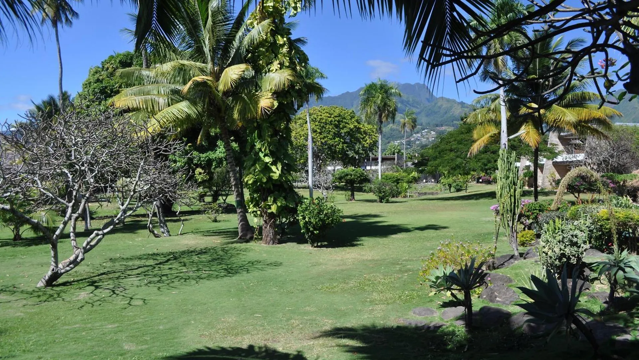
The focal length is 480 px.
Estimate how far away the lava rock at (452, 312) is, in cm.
737.1
